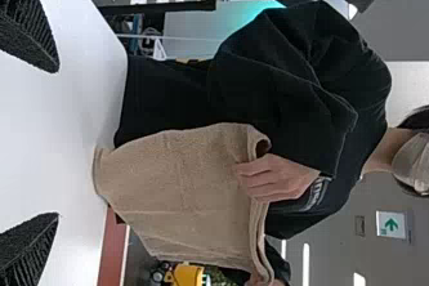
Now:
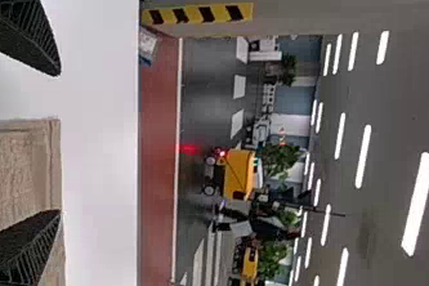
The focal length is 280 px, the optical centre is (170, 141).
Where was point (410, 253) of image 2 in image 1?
out of view
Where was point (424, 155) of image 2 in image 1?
[355, 276]
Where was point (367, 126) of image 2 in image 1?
[305, 245]
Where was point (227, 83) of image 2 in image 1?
hidden
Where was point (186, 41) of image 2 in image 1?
hidden
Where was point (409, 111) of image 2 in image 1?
[336, 232]
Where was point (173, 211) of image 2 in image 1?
out of view
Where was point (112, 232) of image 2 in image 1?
out of view
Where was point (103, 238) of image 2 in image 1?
out of view
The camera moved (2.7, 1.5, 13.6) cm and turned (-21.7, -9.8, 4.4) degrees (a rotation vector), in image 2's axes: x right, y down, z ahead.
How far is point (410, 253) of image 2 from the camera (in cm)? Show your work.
In image 1: out of view, so can't triangulate
Depth ~ 330.8 cm
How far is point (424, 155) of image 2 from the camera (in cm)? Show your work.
In image 1: (355, 276)
Lens distortion: small
Corrected for the turn = (355, 276) rotated by (21.7, 9.8, -4.4) degrees = (416, 154)
Parallax in x = 416 - 424 = -8 px, too small to triangulate
Depth ~ 322.3 cm
